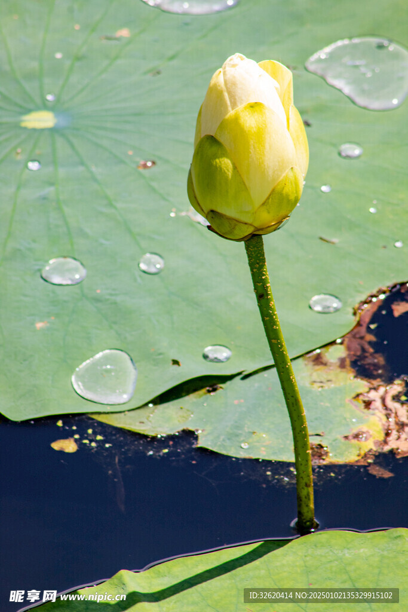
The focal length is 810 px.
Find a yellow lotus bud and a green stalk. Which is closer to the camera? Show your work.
Yellow lotus bud: at (248, 150), depth: about 42.3 cm
Green stalk: at (287, 382), depth: about 49.1 cm
Comparison: 42.3 < 49.1
Closer: yellow lotus bud
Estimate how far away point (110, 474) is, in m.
0.613
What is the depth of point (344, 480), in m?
0.597
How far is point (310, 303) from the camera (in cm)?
70.2
